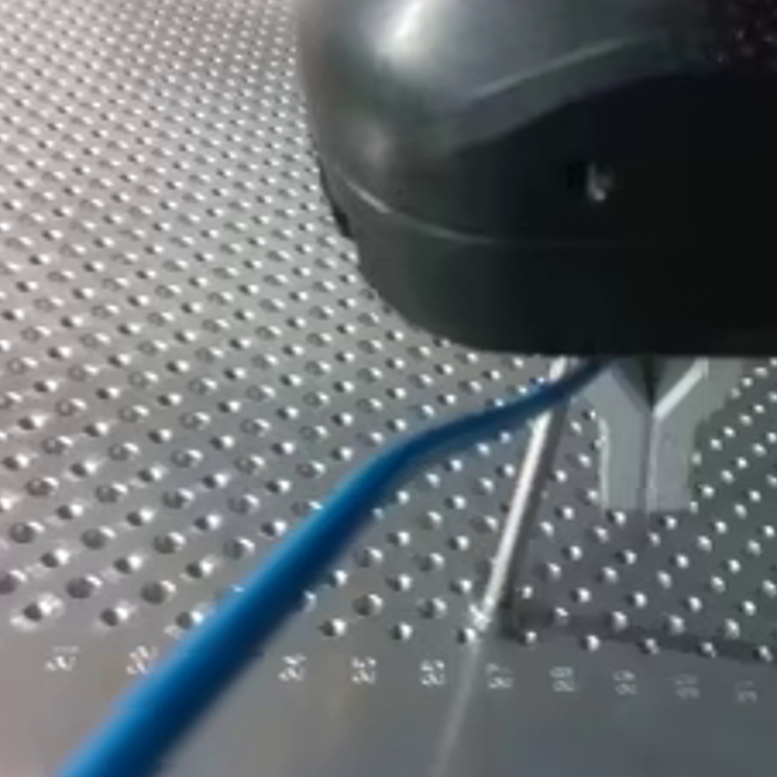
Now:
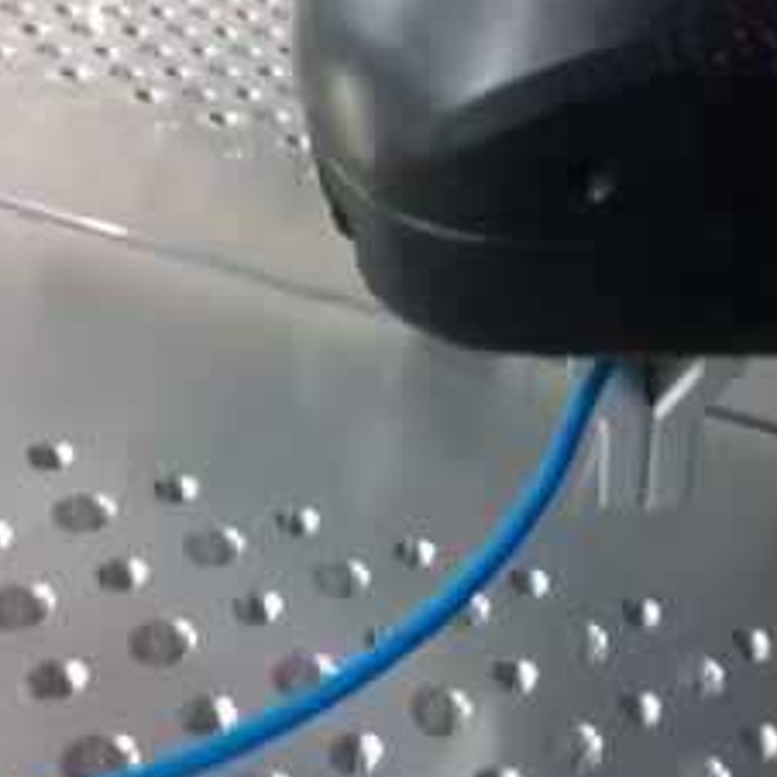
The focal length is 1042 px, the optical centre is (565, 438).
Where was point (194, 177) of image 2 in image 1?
[24, 717]
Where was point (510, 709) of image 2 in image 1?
out of view
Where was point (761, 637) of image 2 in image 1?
out of view
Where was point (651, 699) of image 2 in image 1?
out of view
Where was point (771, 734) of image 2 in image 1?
out of view
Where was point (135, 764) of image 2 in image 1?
out of view
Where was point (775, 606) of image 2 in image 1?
out of view
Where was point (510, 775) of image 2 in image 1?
out of view
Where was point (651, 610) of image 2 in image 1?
out of view
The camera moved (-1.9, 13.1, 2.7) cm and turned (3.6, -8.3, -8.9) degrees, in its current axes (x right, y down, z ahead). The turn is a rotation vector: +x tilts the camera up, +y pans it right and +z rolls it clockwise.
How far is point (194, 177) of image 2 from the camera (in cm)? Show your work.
In image 1: (24, 717)
Lens distortion: small
Corrected for the turn = (24, 717) rotated by (-3.6, 8.3, 8.9) degrees = (157, 696)
Parallax in y = 696 - 177 = 519 px
Pixels from centre = 696 - 438 = 258 px
Depth = (focal length × move down - pixels from centre × move ahead) / parallax = (1042 × 13.1 - 258 × 2.7) / 519 = (13650.2 - 696.6) / 519 = 12953.6 / 519 = 25.0 cm
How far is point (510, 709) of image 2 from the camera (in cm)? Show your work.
In image 1: out of view, so can't triangulate
Depth ≈ 15.5 cm
